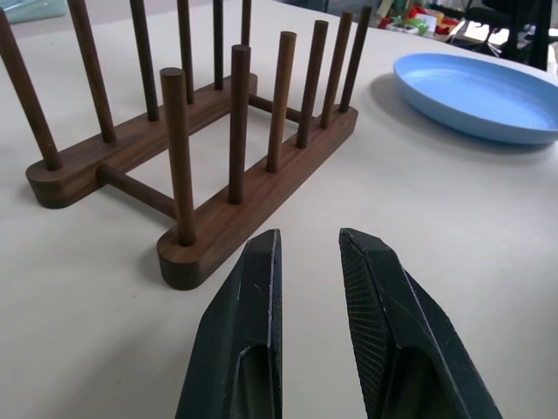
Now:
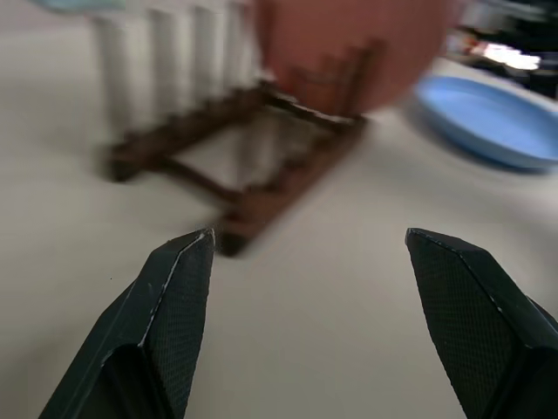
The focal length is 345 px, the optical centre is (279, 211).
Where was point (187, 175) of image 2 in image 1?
[133, 191]
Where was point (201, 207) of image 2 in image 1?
[154, 228]
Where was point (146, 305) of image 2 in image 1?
on the gripper
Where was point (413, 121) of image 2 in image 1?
[397, 105]
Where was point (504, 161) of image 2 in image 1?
[502, 140]
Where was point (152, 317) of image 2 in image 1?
on the gripper
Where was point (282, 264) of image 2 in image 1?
hidden
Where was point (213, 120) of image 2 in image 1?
[165, 124]
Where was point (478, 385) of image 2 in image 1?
on the gripper
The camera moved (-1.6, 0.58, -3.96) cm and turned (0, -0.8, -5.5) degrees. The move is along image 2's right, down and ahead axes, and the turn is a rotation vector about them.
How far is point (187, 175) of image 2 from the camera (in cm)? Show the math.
Match in image 1: (133, 191)
Lens distortion: small
Without the rotation = (133, 191) rotated by (0, 0.8, 5.5) degrees = (141, 178)
Shift in x = 141 − 187 = -46 px
Pixels from centre = 141 − 279 = -138 px
Depth = (focal length × move right − pixels from centre × move ahead) / shift = (345 × (-1.6) − (-138) × (-3.96)) / (-46) = (-552 − 546.48) / (-46) = -1098.48 / (-46) = 23.9 cm
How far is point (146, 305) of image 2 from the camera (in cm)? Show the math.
Match in image 1: it moves with the camera, so can't triangulate
Depth ≈ 6.4 cm
